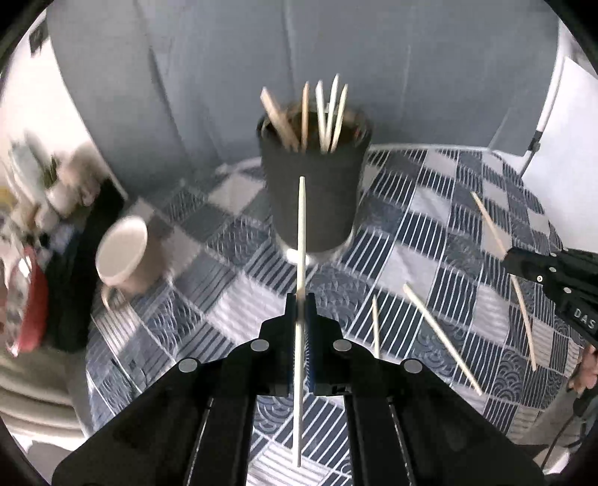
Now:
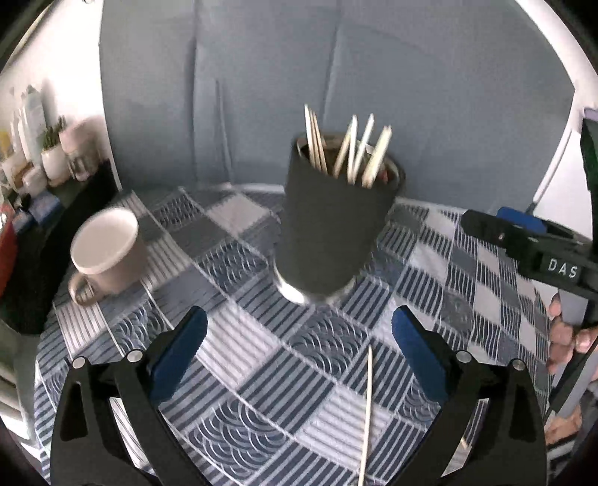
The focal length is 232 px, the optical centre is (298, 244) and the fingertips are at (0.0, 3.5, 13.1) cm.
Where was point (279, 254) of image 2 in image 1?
[277, 223]
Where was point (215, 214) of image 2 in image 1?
[216, 198]
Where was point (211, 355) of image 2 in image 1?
[231, 326]
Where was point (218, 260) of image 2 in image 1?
[225, 239]
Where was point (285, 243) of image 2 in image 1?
[277, 214]
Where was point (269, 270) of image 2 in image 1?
[272, 239]
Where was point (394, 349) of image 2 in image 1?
[399, 297]
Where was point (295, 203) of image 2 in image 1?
[273, 181]
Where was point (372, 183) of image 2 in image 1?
[335, 146]
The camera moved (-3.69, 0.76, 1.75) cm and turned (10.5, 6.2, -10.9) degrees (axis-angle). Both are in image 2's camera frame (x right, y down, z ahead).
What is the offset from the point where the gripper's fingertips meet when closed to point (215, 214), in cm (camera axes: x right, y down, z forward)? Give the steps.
Match in image 1: (216, 198)
Lens distortion: small
With the camera's turn undone = (216, 198) rotated by (-10.5, -6.2, 10.9) degrees = (196, 223)
Parallax in x = 196 - 215 = -19 px
Pixels from centre = 196 - 298 = -102 px
Depth = (focal length * move right - pixels from centre * move ahead) / parallax = (232 * (-3.69) - (-102) * 1.75) / (-19) = (-856.08 - (-178.5)) / (-19) = -677.58 / (-19) = 35.7 cm
Right of the camera: about -13.3 cm
Down from the camera: about -4.8 cm
From the fingertips = (right, down, depth) - fingertips = (-13.3, -4.8, 35.7) - (0.0, 3.5, 13.1) = (-13.3, -8.3, 22.6) cm
Between the fingers? no
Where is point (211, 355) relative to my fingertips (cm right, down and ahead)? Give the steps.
Match in image 1: (231, 326)
Lens distortion: too large to triangulate
Depth by eye: about 20.5 cm
Right of the camera: about -8.8 cm
Down from the camera: about 11.4 cm
From the fingertips = (right, down, depth) - fingertips = (-8.8, 11.4, 20.5) - (0.0, 3.5, 13.1) = (-8.8, 7.9, 7.4) cm
Between the fingers? no
